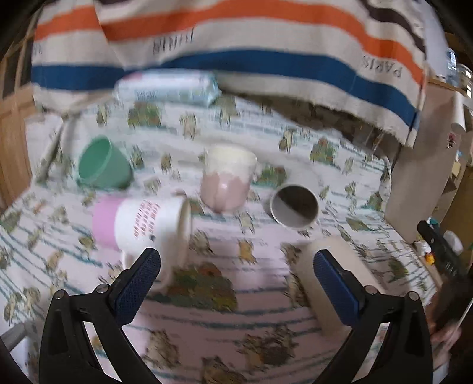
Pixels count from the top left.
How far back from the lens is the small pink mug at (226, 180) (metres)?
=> It's about 0.260m away.
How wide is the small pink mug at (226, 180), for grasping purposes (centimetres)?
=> Looks like 7.5cm.
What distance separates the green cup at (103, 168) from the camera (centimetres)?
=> I'd estimate 24.6cm.
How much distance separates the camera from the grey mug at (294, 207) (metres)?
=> Maybe 0.325m.
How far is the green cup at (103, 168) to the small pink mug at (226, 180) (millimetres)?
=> approx 212mm
